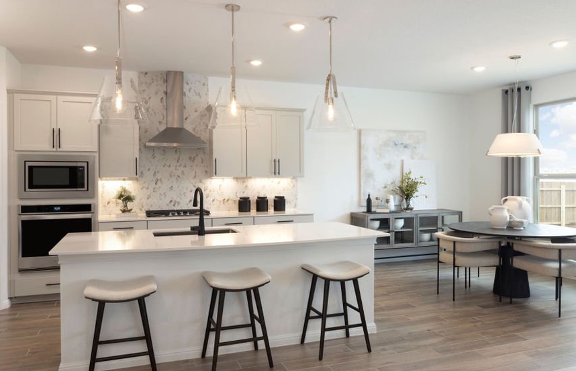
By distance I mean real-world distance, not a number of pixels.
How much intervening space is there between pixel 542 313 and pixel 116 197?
4966 mm

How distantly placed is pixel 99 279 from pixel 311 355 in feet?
5.42

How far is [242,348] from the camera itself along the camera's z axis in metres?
3.43

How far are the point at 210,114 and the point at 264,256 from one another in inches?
118

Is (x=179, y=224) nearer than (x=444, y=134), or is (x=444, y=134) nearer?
(x=179, y=224)

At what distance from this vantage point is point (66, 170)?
491 centimetres

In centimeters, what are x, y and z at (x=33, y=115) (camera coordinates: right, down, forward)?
(-280, -77, 482)

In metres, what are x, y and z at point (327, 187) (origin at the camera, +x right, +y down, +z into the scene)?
(0.60, 0.03, 6.77)

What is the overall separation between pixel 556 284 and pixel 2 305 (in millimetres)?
5922

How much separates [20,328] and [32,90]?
2513 millimetres

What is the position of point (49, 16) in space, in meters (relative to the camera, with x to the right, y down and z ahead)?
(-2.04, -1.44, 3.75)

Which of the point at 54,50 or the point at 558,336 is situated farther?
the point at 54,50

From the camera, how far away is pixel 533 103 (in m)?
6.49

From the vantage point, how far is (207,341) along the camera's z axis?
10.8 ft

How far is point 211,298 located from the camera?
3174 millimetres

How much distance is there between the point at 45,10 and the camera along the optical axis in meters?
3.61

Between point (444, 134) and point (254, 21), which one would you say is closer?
point (254, 21)

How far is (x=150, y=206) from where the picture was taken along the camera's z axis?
5795 millimetres

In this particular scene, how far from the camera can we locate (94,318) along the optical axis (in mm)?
3074

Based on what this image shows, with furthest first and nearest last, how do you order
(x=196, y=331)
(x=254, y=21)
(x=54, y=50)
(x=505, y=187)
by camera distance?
1. (x=505, y=187)
2. (x=54, y=50)
3. (x=254, y=21)
4. (x=196, y=331)

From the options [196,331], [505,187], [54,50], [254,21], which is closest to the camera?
[196,331]

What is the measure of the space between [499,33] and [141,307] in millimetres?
4008

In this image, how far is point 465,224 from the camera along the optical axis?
17.2ft
